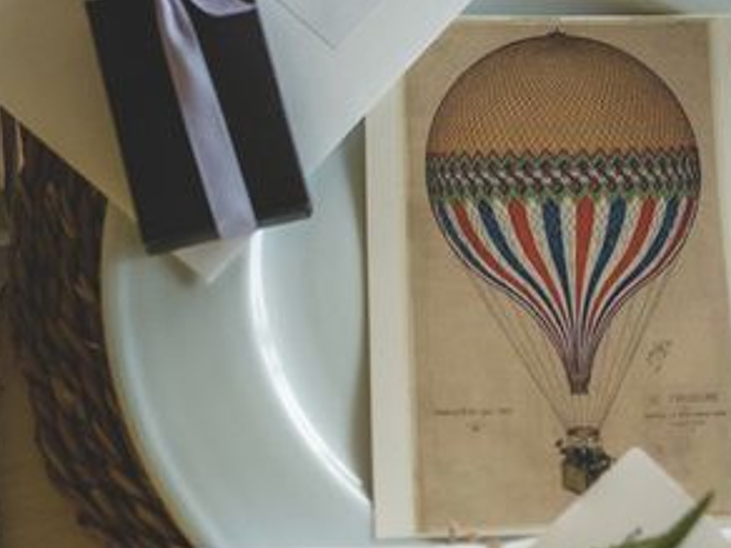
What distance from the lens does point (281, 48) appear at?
553 millimetres

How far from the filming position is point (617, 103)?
22.3 inches

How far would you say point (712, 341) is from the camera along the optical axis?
1.76ft

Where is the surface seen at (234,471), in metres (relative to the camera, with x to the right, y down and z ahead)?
(-0.05, 0.08, 0.50)

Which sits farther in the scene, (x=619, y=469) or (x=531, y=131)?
(x=531, y=131)

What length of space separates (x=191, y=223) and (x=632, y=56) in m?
0.23

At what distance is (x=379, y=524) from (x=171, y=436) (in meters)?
0.10

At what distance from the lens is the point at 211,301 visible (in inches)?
20.7

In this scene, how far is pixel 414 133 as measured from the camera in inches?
22.2

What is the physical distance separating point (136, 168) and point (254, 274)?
0.07 meters

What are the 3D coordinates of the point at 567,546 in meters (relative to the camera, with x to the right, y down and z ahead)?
(0.08, 0.11, 0.47)

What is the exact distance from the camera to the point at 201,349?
521 mm

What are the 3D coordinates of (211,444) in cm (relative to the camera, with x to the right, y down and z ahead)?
(-6, 7, 50)

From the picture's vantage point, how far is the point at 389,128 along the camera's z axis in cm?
56

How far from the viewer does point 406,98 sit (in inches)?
22.3

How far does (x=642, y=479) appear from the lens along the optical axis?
0.48m

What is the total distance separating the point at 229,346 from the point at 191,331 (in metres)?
0.02

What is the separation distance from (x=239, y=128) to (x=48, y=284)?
12cm

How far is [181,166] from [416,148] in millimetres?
116

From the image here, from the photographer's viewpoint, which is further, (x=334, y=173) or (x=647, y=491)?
(x=334, y=173)
